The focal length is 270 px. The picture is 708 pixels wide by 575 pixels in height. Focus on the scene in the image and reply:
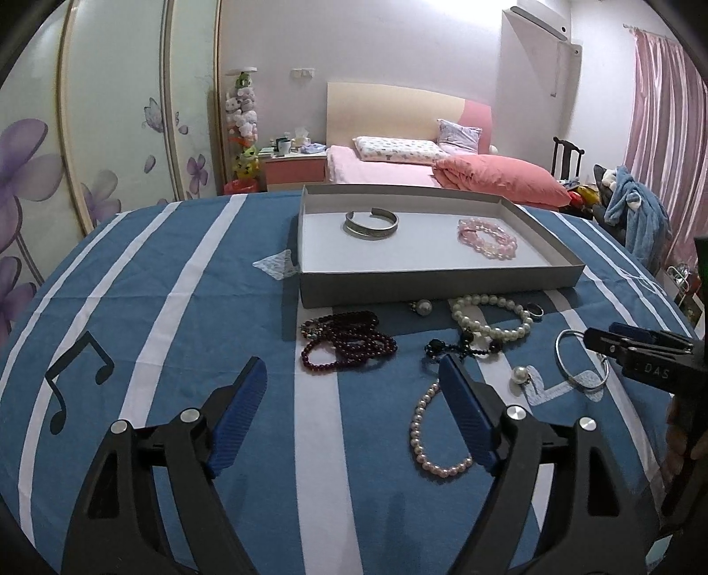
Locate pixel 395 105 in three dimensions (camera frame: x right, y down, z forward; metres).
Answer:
(0.341, -1.457, 1.815)

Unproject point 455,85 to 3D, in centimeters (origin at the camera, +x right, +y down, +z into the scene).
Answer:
(88.4, -175.0, 176.7)

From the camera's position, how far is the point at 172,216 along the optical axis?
1.149 feet

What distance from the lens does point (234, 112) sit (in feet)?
5.11

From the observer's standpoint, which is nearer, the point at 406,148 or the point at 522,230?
the point at 522,230

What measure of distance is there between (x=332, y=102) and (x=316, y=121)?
0.678ft

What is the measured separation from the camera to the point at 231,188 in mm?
1759

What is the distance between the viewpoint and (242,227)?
321 mm

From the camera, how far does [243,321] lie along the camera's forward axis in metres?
0.20

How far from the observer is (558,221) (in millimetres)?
435

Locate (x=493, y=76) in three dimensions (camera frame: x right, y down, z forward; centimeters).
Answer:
(128.7, -193.6, 169.4)

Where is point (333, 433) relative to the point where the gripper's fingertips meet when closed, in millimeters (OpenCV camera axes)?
(-11, 48, 8)

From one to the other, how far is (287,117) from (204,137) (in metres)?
0.68

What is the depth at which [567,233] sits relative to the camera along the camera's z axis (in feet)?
1.30

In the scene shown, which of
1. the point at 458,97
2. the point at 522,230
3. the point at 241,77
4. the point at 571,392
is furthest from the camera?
the point at 458,97

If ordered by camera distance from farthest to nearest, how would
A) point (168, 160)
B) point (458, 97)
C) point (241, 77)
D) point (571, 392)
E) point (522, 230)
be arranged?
point (458, 97) > point (241, 77) > point (168, 160) > point (522, 230) > point (571, 392)

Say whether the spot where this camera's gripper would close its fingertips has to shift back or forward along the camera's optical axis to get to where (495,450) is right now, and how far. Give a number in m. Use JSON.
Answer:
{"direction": "back", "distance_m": 0.071}

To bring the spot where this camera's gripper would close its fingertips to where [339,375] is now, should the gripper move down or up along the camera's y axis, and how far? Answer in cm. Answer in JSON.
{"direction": "down", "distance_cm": 2.2}

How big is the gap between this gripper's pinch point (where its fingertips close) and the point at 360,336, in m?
0.06

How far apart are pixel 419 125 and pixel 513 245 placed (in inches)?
82.59

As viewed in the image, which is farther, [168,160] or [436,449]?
[168,160]

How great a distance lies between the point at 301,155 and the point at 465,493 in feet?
6.58

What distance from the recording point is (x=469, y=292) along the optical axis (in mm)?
227

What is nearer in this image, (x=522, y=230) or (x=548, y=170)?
(x=522, y=230)

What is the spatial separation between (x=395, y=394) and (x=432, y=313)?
83 millimetres

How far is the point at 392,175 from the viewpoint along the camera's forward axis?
1481 mm
